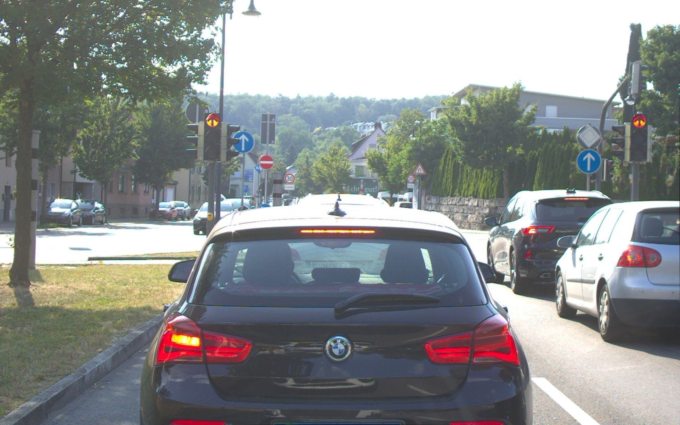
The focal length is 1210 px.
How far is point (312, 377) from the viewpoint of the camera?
4.87m

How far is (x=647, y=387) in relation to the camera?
32.2ft

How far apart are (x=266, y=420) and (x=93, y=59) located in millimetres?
11667

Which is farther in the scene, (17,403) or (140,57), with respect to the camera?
(140,57)

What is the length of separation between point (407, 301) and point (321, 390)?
2.05 feet

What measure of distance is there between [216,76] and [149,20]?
4.95 ft

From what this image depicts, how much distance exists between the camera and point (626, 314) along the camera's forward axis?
1218 cm

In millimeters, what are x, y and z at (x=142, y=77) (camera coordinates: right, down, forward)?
(-2739, -1822, 17047)

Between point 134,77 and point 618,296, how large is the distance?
7.66 meters

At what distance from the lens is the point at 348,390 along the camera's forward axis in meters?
4.86

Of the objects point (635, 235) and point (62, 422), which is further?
point (635, 235)

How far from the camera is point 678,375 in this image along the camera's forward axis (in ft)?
33.7

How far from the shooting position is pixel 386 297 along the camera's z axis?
543 cm

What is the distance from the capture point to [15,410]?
7.81 m

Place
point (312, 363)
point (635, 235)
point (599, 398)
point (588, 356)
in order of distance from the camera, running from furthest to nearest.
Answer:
point (635, 235)
point (588, 356)
point (599, 398)
point (312, 363)

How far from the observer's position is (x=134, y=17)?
16.8 metres

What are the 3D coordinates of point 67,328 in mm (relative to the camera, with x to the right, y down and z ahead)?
(-2796, 1230, 12527)

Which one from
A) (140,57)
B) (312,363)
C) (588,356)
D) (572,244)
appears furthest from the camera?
(140,57)

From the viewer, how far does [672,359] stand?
11476mm

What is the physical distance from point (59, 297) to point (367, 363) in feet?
40.1

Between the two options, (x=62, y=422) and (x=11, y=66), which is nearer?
(x=62, y=422)

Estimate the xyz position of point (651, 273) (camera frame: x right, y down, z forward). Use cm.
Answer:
(310, 64, 1201)

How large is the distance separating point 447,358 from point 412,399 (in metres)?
0.23
